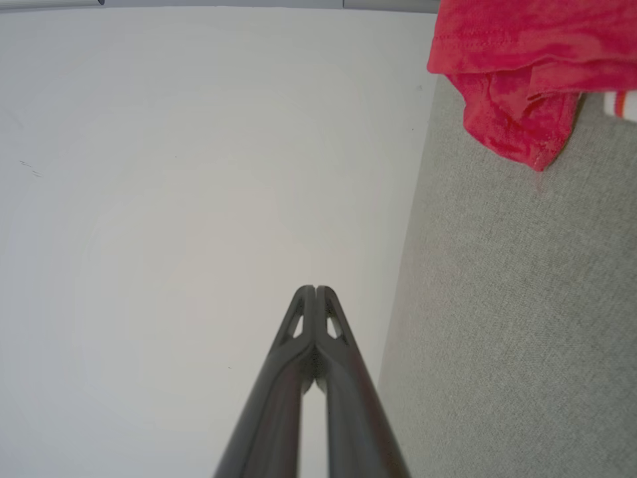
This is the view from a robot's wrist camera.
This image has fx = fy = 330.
Query: Depth to point 512,95, please. (in centimeters) Roughly is fine. Reply in plain English.
Result: Approximately 17 cm.
Query: What's the depth of point 306,196 in this frame in centimeters? Roughly is fine. Reply in plain English.
Result: About 62 cm.
Query: Measured from the camera, is point 456,431 farther than point 117,304?
Result: no
Query: Point 557,235 is it farther from camera than point 88,190?
Result: no
Query: From the camera, how far is point 549,298 in centimeters? Roughly is fine. Reply in plain English.
Result: The depth is 17 cm.
